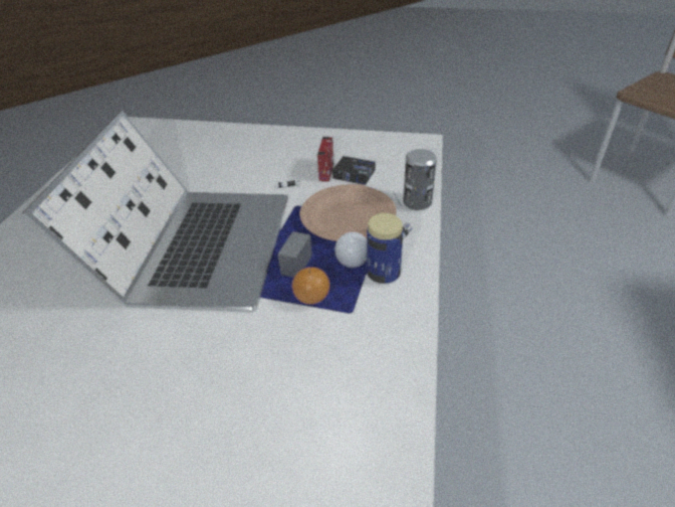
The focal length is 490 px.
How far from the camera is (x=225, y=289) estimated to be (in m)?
0.906

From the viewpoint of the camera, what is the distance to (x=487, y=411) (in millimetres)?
1508

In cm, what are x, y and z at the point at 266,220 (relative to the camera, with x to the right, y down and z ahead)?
(-15.1, -7.0, 105.7)

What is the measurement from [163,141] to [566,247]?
1.637 m

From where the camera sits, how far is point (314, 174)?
3.978ft

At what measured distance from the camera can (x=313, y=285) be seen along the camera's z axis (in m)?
0.846

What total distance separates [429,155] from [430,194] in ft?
0.283

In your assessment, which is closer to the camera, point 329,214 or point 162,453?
point 162,453

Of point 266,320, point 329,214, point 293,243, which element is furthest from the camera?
point 329,214

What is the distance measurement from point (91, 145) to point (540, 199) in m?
2.012

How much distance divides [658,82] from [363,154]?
177.8 cm

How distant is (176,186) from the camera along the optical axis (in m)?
1.117

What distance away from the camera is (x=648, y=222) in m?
2.177

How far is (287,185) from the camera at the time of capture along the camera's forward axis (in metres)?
1.165

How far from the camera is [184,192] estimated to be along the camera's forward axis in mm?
1138

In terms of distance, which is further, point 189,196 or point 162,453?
point 189,196

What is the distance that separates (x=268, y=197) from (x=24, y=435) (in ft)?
2.057

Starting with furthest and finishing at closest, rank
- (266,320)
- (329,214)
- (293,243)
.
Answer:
(329,214)
(293,243)
(266,320)

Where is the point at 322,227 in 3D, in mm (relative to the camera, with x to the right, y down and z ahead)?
(-30, -54, 1037)

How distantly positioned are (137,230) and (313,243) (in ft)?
1.120

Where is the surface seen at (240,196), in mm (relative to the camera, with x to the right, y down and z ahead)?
(-220, -129, 1129)

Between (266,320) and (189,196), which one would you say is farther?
(189,196)

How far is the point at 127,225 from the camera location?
3.112ft
